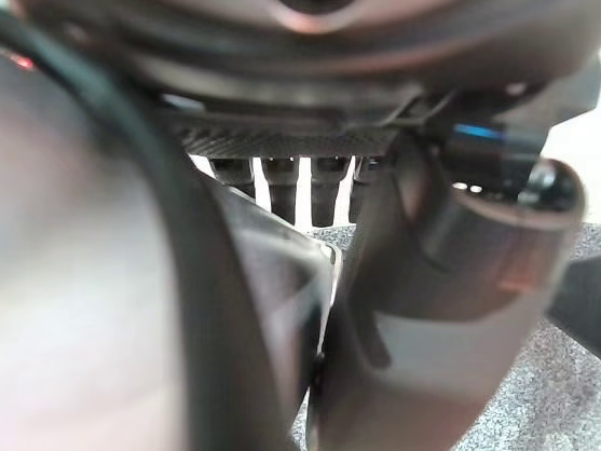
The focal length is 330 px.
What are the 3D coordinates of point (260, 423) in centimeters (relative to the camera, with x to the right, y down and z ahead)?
(-0.8, 3.9, 6.3)

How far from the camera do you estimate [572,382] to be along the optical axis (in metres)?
0.454

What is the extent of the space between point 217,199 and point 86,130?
2.5 centimetres

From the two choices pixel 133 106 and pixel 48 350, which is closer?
pixel 48 350

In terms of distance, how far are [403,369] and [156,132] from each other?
0.221 ft

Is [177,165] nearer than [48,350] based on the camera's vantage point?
No

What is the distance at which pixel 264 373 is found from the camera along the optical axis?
6.5cm

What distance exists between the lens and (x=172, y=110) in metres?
0.068

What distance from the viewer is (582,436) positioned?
455 millimetres

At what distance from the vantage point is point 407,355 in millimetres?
61

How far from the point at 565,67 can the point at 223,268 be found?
0.216 ft

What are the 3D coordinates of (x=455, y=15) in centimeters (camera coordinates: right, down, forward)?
(2.2, -2.9, 4.6)

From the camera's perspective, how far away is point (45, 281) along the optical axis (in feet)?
0.145

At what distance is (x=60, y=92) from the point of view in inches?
2.23

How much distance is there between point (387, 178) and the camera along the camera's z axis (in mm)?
70

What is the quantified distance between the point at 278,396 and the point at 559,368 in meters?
0.563

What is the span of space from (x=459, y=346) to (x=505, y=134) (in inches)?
1.52

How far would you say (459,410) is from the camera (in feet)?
0.218

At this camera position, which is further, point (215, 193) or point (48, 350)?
point (215, 193)

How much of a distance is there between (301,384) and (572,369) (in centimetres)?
56.7

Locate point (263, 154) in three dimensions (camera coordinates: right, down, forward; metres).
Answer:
(-0.010, -0.018, 0.087)
